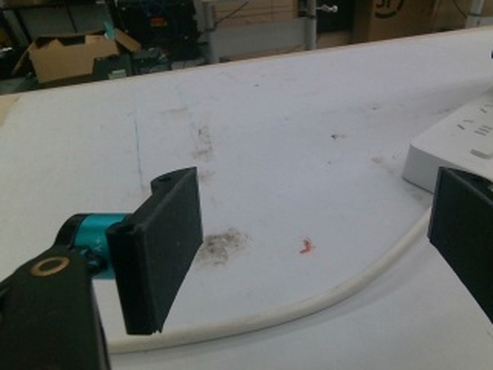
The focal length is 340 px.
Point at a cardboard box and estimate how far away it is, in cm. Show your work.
Pixel: (387, 19)
Edge pixels: (355, 21), (430, 21)
Size in the image = 430 - 355 = 75 px
True size ≈ 57.8 cm
Distance = focal length × true size / size in the image = 340 × 57.8 / 75 = 262.0 cm
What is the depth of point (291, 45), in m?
1.98
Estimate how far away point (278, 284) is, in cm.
18.1
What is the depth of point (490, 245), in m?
0.08
